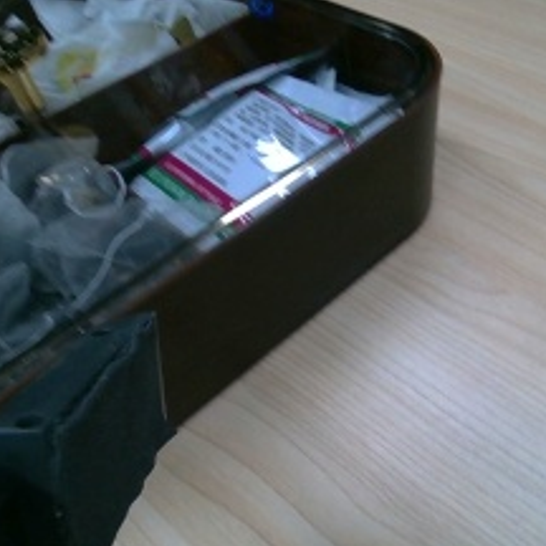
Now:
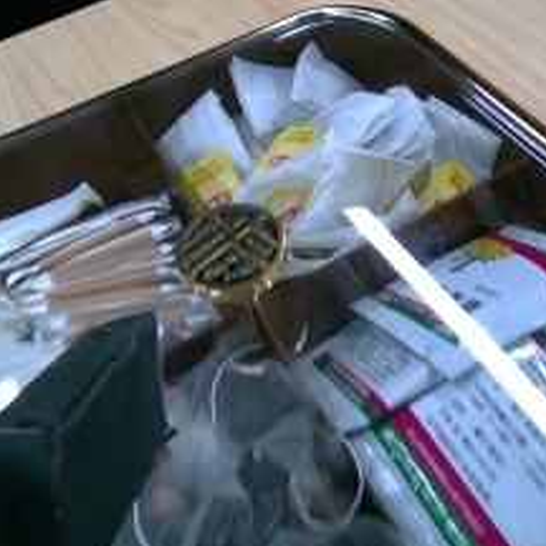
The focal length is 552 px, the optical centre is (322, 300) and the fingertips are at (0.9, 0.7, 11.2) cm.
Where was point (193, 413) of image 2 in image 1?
out of view
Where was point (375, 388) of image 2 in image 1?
[142, 144]
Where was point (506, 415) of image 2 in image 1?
[236, 134]
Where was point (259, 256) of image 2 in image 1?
[19, 45]
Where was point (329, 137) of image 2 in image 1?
[105, 15]
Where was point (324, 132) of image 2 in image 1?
[101, 13]
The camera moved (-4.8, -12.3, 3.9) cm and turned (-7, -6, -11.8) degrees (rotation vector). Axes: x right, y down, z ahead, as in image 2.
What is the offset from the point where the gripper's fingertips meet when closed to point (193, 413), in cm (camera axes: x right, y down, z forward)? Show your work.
Match in image 1: out of view, so can't triangulate
Depth ~ 16.1 cm
Right of the camera = (x - centre x) * depth / focal length = (193 - 322) * 16.1 / 552 = -3.8 cm
Down from the camera = (y - centre y) * depth / focal length = (413 - 300) * 16.1 / 552 = 3.3 cm
From the fingertips = (right, down, depth) - fingertips = (-3.8, 3.3, 16.1) - (0.9, 0.7, 11.2) = (-4.7, 2.6, 4.9) cm
Between the fingers? no
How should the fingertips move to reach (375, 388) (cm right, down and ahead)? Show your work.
Match in image 1: (142, 144)
Lens distortion: small
With the camera's turn undone = (142, 144) rotated by (7, 6, 11.8) degrees = (240, 45)
Parallax in y = 45 - 388 = -343 px
Pixels from centre = 45 - 300 = -255 px
Depth = (focal length * move down - pixels from centre * move ahead) / parallax = (552 * (-12.3) - (-255) * 3.9) / (-343) = (-6789.6 - (-994.5)) / (-343) = -5795.1 / (-343) = 16.9 cm
Right of the camera = (x - centre x) * depth / focal length = (375 - 322) * 16.9 / 552 = 1.6 cm
Down from the camera = (y - centre y) * depth / focal length = (388 - 300) * 16.9 / 552 = 2.7 cm
From the fingertips = (right, down, depth) - fingertips = (1.6, 2.7, 16.9) - (0.9, 0.7, 11.2) = (0.7, 2.0, 5.7) cm
Between the fingers? no
